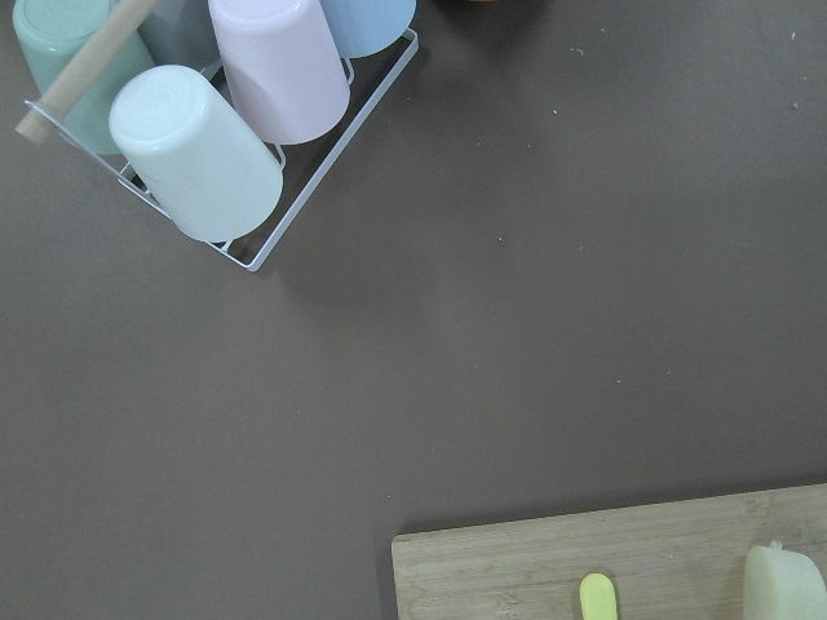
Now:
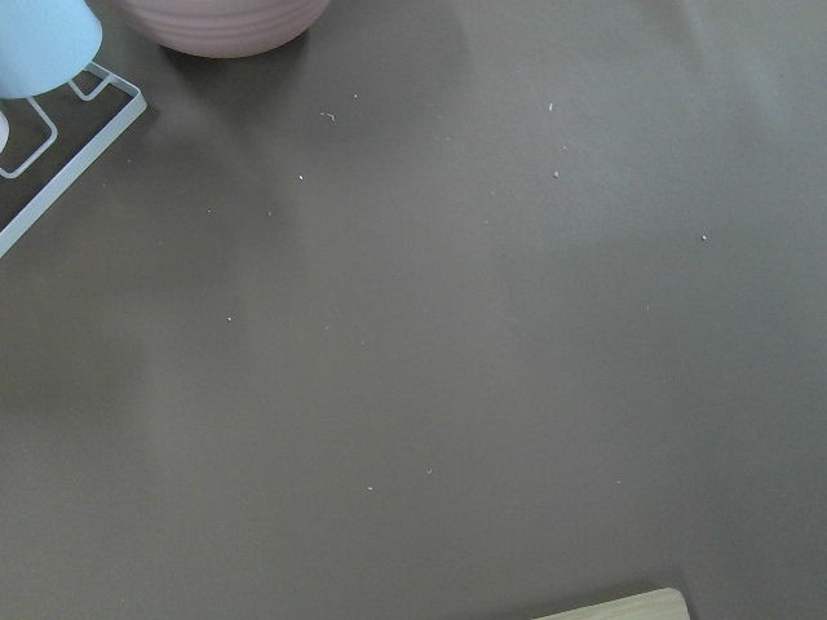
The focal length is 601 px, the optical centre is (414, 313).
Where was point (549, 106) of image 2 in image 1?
[791, 34]
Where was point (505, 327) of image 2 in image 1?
[739, 251]
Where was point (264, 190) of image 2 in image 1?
[522, 124]
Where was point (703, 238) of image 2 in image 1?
out of view
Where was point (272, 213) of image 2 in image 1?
[530, 145]
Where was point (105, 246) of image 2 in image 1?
[396, 174]
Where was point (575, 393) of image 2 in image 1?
[801, 311]
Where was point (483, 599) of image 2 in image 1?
[712, 473]
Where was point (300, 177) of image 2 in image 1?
[553, 111]
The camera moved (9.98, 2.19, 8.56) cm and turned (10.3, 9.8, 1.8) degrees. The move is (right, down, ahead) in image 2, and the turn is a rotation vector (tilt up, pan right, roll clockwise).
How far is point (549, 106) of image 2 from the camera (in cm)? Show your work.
In image 1: (791, 34)
Lens distortion: small
Without the rotation = (791, 34) rotated by (-10.3, -9.8, -1.8) degrees = (637, 165)
Disparity in x = 637 - 549 = 88 px
Pixels from centre = 637 - 414 = 223 px
Depth = (focal length · move right - pixels from centre · move ahead) / disparity = (601 · 9.98 - 223 · 8.56) / 88 = (5997.98 - 1908.88) / 88 = 4089.1 / 88 = 46.5 cm
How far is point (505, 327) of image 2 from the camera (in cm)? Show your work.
In image 1: (739, 251)
Lens distortion: small
Without the rotation = (739, 251) rotated by (-10.3, -9.8, -1.8) degrees = (615, 352)
Disparity in x = 615 - 505 = 110 px
Pixels from centre = 615 - 414 = 201 px
Depth = (focal length · move right - pixels from centre · move ahead) / disparity = (601 · 9.98 - 201 · 8.56) / 110 = (5997.98 - 1720.56) / 110 = 4277.42 / 110 = 38.9 cm
